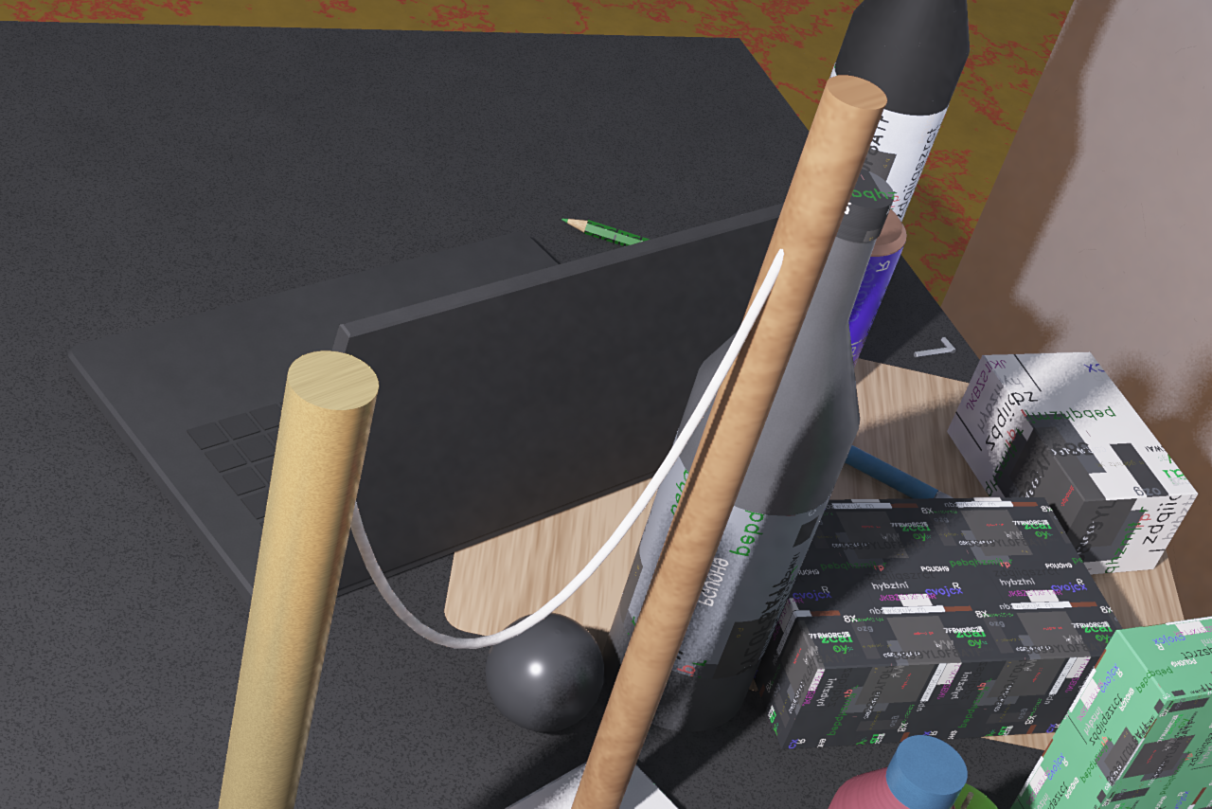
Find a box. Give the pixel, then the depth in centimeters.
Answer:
[1073, 455], 105.4 centimeters

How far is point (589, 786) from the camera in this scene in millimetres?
817

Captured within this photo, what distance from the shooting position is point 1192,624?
0.81m

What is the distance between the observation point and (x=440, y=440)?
87.1 cm

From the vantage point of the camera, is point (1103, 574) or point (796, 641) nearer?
point (796, 641)

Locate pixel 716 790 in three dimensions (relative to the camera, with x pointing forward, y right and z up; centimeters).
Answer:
(88.8, 5.3, -18.6)

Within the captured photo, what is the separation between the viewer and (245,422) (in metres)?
0.99

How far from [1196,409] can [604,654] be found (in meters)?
0.76

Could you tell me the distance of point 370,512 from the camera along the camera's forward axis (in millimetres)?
881

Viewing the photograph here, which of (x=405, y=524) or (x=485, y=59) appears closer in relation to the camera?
(x=405, y=524)

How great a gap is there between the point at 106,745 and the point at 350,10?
235.5 centimetres

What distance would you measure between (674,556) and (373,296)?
0.43 metres

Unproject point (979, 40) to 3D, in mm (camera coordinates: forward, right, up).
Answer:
(3502, 709, 691)

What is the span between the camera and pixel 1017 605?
94.7cm

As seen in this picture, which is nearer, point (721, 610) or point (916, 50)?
point (721, 610)

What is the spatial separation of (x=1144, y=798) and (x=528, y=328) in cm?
34.8

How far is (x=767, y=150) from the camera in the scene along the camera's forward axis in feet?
4.48

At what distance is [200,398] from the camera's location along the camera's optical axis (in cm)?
99.7

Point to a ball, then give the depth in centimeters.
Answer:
(545,674), 85.4 centimeters
